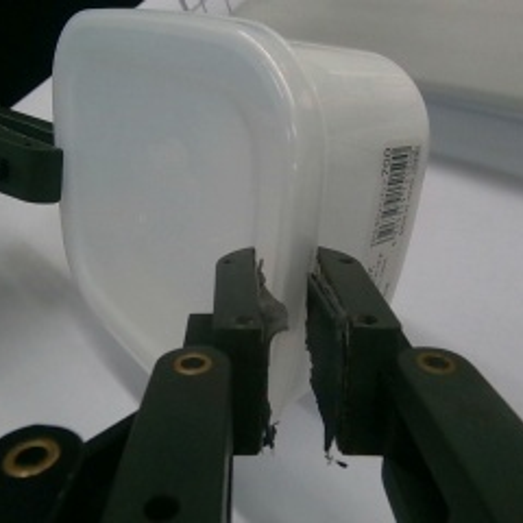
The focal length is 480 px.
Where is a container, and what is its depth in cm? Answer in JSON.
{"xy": [242, 136], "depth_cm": 11.3}
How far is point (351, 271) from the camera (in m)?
0.10
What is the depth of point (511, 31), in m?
0.27
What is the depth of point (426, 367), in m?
0.07
